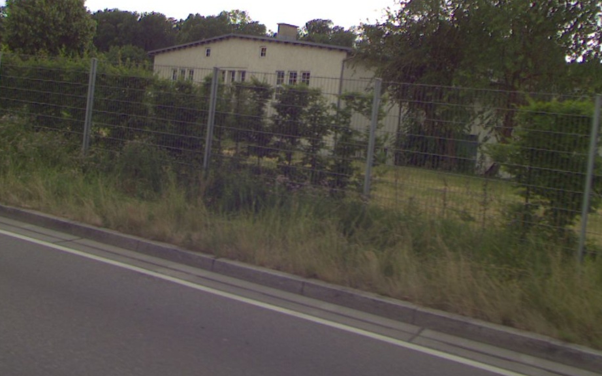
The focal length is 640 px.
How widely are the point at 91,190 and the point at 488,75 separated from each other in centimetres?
2292

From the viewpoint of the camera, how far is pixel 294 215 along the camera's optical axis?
756 cm

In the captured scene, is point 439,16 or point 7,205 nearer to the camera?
point 7,205

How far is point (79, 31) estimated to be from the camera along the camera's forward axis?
42840 millimetres

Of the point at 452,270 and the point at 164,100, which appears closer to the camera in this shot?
the point at 452,270

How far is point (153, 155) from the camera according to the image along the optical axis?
9.91 metres

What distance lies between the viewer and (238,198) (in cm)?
886

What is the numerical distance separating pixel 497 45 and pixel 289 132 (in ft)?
55.6

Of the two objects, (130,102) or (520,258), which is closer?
(520,258)

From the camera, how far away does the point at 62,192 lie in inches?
347

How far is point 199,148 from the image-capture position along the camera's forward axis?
35.8 feet

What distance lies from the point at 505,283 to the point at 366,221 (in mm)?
2076

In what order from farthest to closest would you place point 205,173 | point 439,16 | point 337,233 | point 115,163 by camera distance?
1. point 439,16
2. point 115,163
3. point 205,173
4. point 337,233

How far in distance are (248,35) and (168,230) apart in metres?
34.6

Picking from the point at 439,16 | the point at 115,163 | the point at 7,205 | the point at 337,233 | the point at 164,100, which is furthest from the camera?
the point at 439,16

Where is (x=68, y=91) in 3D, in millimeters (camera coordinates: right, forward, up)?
(-4668, 12457, 1861)

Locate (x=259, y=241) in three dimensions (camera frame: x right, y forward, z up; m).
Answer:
(-0.46, 7.12, -0.56)

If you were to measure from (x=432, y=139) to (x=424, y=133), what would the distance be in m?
1.22

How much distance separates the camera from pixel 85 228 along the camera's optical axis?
745 cm

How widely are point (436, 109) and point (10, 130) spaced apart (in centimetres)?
1952

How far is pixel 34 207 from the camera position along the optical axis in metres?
8.06

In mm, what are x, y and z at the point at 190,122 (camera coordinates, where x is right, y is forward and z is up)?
(-1936, 11039, 1096)

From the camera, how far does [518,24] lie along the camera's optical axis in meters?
25.4
